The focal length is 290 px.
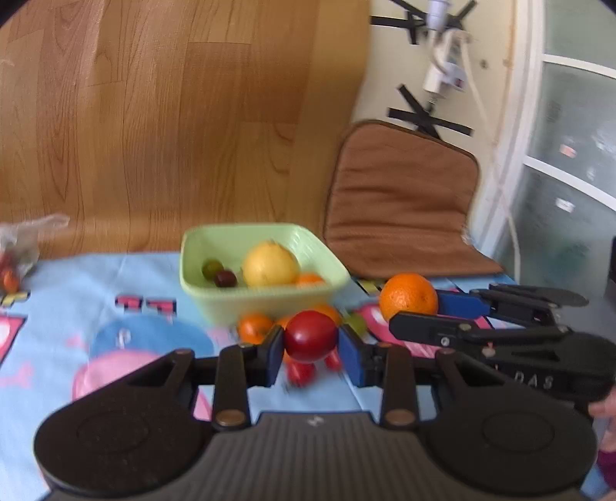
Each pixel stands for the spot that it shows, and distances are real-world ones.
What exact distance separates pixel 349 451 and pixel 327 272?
0.946ft

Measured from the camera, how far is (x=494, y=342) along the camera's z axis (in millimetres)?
125

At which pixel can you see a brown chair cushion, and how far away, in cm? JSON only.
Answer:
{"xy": [400, 204], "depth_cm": 53.0}

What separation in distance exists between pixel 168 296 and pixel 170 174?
0.199 m

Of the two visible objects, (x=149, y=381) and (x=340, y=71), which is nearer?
(x=149, y=381)

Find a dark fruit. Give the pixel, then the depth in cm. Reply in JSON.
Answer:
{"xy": [225, 278], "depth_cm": 32.1}

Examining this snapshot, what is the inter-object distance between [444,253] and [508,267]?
0.226 meters

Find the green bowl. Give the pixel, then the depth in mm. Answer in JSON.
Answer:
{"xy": [216, 299], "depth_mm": 242}

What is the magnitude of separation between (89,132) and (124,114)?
66 millimetres

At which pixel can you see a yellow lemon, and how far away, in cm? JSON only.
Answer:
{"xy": [270, 268], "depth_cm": 30.2}

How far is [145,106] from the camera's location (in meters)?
0.307

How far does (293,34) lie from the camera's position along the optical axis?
1.025 feet

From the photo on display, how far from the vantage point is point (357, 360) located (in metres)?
0.110

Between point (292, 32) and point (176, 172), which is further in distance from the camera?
point (176, 172)

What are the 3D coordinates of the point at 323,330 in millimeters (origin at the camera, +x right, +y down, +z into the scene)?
(4, 33, 144)

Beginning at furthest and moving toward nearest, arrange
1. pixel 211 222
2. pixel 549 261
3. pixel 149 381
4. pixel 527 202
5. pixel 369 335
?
pixel 527 202 → pixel 549 261 → pixel 211 222 → pixel 369 335 → pixel 149 381

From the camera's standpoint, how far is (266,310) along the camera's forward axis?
268 mm

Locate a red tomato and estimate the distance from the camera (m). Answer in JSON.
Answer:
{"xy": [310, 335], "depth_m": 0.141}

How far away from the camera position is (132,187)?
369 mm

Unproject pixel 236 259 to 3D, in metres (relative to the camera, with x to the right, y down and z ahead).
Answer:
(-0.112, -0.008, 0.395)

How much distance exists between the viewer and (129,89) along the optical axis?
284 millimetres

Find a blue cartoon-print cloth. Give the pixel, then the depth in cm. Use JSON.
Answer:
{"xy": [77, 293], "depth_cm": 26.3}

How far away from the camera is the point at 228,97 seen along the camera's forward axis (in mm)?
340
